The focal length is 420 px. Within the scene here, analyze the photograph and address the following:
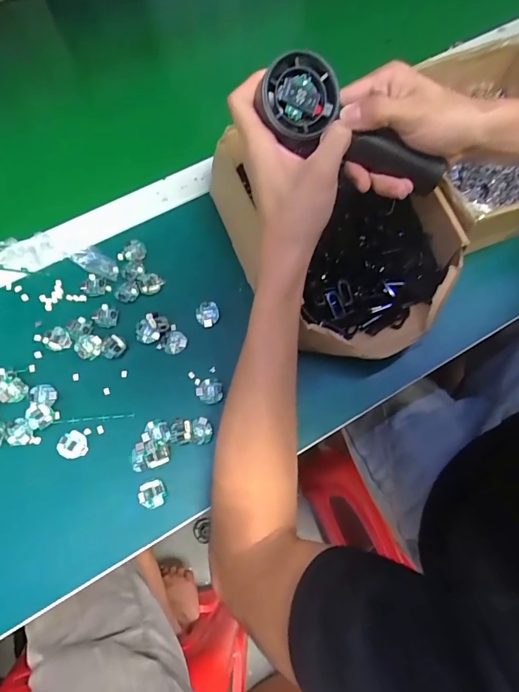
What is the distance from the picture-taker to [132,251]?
1.469ft

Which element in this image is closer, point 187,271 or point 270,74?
point 270,74

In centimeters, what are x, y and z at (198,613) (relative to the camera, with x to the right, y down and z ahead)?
(-12.4, 54.2, 86.0)

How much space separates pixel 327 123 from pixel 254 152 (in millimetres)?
58

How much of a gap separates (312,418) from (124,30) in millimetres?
839

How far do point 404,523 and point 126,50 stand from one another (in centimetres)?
100.6

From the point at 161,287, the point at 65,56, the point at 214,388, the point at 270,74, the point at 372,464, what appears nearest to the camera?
the point at 270,74

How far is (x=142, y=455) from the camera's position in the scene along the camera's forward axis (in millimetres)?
376

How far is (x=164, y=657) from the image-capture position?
50.8 centimetres

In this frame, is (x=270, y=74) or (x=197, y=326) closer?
(x=270, y=74)

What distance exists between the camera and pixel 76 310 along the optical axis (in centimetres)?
42.6

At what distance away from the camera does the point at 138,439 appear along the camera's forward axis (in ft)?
1.269

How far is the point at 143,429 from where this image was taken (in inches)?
15.22

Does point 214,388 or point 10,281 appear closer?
point 214,388

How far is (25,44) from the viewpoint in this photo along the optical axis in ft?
2.294

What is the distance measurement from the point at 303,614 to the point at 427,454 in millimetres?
319

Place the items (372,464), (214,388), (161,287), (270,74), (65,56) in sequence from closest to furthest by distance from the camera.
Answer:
(270,74), (214,388), (161,287), (372,464), (65,56)

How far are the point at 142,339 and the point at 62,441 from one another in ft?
0.383

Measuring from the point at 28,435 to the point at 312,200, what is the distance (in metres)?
0.318

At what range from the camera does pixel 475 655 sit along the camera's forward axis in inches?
5.96

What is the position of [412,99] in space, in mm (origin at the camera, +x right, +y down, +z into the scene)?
(111, -178, 305)

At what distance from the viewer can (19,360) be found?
412 mm

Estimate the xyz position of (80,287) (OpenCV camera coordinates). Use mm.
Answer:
(-184, -60, 435)
